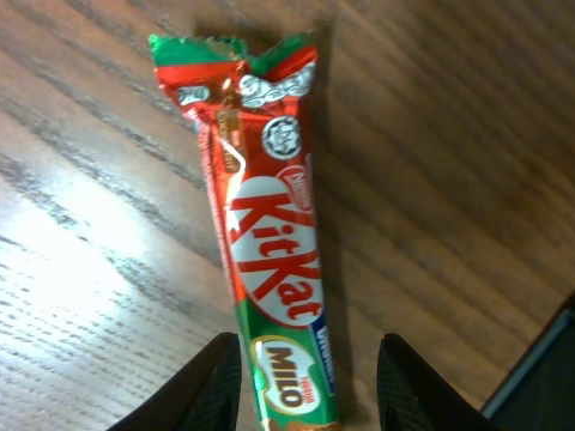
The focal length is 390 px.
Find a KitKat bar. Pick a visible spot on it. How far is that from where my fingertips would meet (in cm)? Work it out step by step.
Where the fingertips would meet: at (302, 353), depth ≈ 9.5 cm
KitKat bar: at (235, 90), depth ≈ 8.6 cm
Forward = object depth - fingertip depth = 8.6 - 9.5 = -0.9 cm
Right of the fingertips ≈ -1.5 cm
Down from the fingertips ≈ -6.2 cm
Distance = sqrt(forward^2 + right^2 + down^2) = sqrt((-0.9)^2 + (-1.5)^2 + (-6.2)^2) = 6.4 cm
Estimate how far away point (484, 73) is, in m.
0.113
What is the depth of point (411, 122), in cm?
11.4
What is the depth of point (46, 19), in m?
0.096
